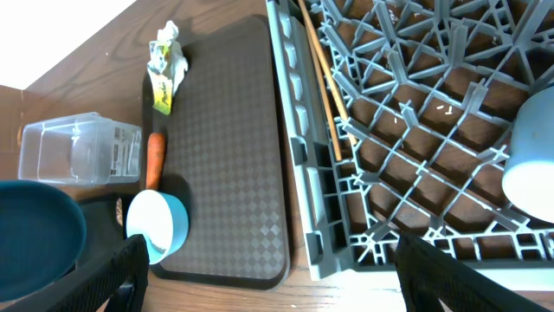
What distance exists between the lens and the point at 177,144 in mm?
512

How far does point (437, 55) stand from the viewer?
0.298m

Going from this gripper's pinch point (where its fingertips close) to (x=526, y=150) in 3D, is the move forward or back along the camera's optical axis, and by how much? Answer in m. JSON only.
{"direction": "forward", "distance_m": 0.098}

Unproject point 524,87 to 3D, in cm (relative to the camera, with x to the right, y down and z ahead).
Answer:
(23.2, -6.3, 25.8)

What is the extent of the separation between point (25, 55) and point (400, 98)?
955 millimetres

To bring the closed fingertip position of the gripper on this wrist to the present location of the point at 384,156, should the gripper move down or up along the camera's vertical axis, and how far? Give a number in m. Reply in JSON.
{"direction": "up", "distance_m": 0.033}

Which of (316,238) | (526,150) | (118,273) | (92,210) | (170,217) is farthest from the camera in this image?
(92,210)

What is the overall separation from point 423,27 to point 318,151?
18.0cm

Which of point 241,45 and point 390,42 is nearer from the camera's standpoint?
point 390,42

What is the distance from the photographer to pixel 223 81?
1.540 ft

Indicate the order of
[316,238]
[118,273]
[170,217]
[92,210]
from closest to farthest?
[118,273]
[316,238]
[170,217]
[92,210]

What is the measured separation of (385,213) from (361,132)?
0.321 ft

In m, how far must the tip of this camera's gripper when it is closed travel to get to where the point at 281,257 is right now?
0.312

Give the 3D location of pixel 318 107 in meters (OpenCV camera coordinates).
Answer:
(0.054, -0.059, 0.346)

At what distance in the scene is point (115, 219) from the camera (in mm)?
582

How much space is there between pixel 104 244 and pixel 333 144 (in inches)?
21.38

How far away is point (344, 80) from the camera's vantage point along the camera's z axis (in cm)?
28.9

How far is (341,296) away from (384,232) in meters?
0.104

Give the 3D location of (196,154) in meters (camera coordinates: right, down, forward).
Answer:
(-0.133, 0.000, 0.485)

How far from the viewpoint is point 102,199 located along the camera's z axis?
2.012 ft

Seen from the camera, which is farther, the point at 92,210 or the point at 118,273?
the point at 92,210

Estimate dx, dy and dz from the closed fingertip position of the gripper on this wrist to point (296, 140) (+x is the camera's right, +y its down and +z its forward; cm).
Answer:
(2.3, -4.9, 19.4)

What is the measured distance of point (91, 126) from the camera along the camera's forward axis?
584mm

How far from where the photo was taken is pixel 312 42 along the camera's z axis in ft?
1.185

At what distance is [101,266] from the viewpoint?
76 mm

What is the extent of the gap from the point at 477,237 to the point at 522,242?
33 millimetres

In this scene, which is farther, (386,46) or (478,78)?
(386,46)
